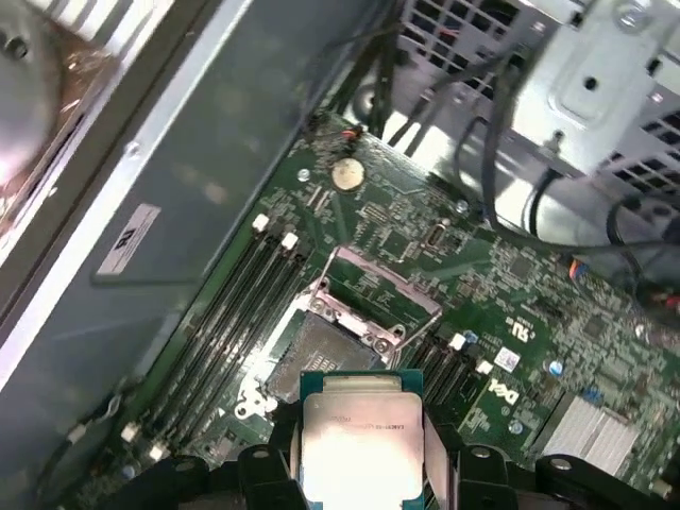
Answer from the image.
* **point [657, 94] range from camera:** 193 mm
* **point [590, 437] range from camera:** 250 mm
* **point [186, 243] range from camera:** 211 mm
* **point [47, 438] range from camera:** 197 mm
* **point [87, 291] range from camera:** 152 mm
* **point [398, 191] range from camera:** 268 mm
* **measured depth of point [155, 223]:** 171 mm
